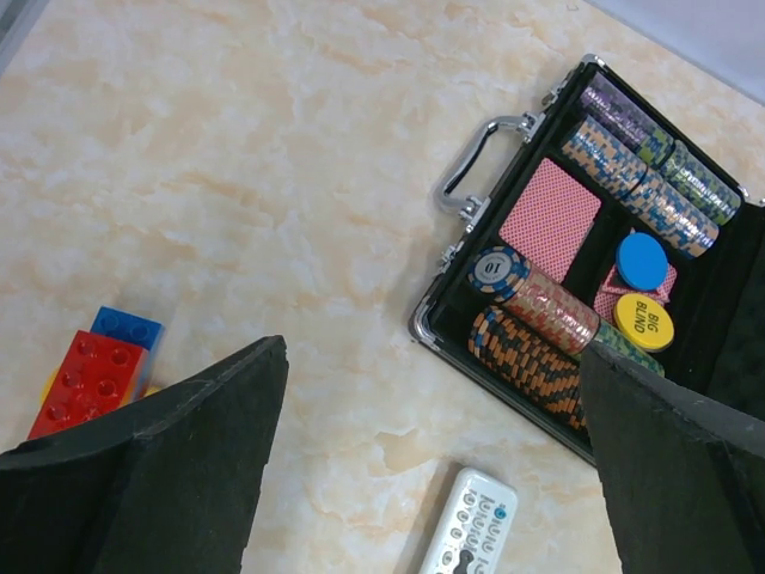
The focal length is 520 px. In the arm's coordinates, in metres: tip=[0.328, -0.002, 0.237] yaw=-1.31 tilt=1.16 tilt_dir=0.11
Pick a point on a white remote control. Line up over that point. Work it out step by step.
White remote control: at (466, 544)
Where the gripper would land: (317, 396)
Offset right in the image ≈ 0.101 m
Offset up in the image ≈ -0.094 m
Image right, in the arm's axes = (cos(yaw), sin(yaw)) = (cos(-1.31), sin(-1.31)) = (0.258, -0.966)
Image up, in the arm's axes = (-sin(yaw), cos(yaw)) = (0.966, 0.258)
Move = offset right · image right + offset up · image up = 0.101 · (0.258, -0.966) + (-0.094) · (0.966, 0.258) = (-0.065, -0.122) m
Goal = tip + move = (0.328, -0.002) + (-0.065, -0.122) = (0.263, -0.124) m
Length of the move = √((-0.065)² + (-0.122)²) = 0.138 m
Lined up already (within 0.02 m)? 0.138 ≥ 0.02, so no
